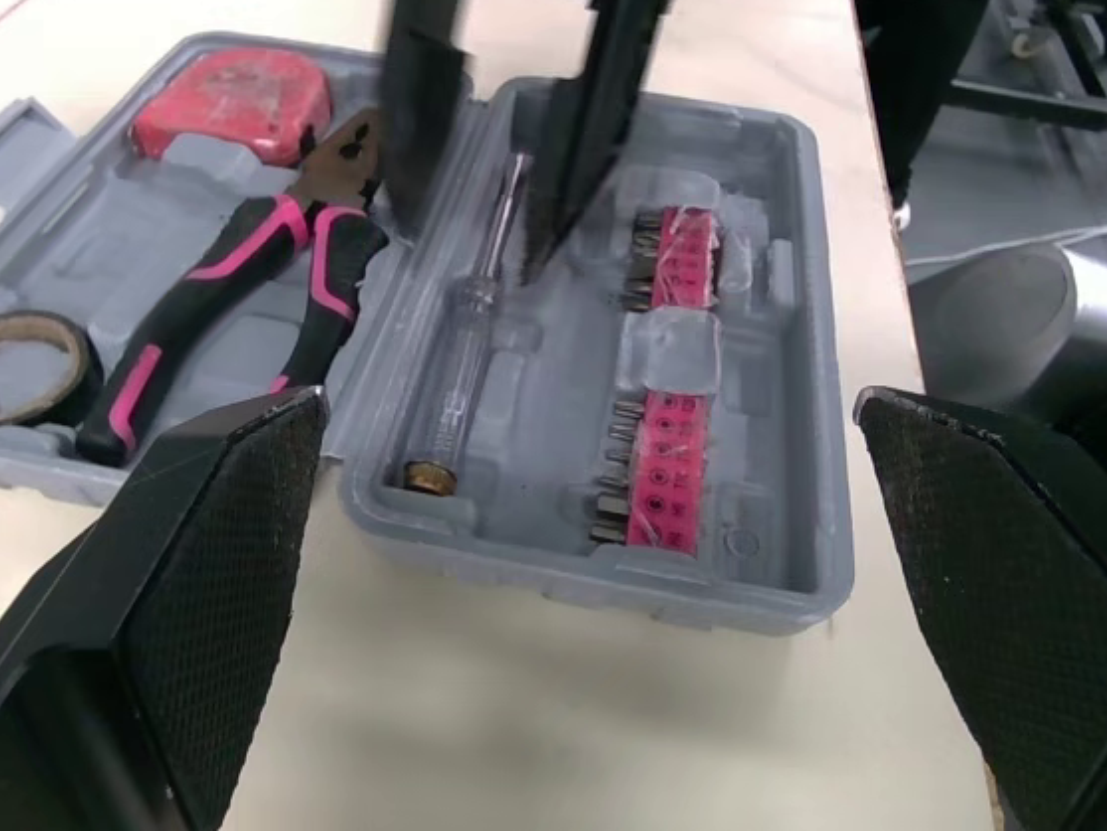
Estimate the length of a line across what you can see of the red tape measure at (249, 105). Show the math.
Actual span ≈ 6.2 cm
Edge pixels: (154, 98), (330, 111)
Span in pixels = √((330 - 154)² + (111 - 98)²) = 176 px
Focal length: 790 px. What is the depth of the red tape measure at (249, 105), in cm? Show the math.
Depth = focal length × actual span / span in pixels = 790 × 6.2 / 176 = 27.8 cm
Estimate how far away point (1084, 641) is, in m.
0.062
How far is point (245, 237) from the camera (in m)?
0.240
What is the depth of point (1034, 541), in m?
0.068
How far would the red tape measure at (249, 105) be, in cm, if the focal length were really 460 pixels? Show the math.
Depth = focal length × actual span / span in pixels = 460 × 6.2 / 176 = 16.2 cm
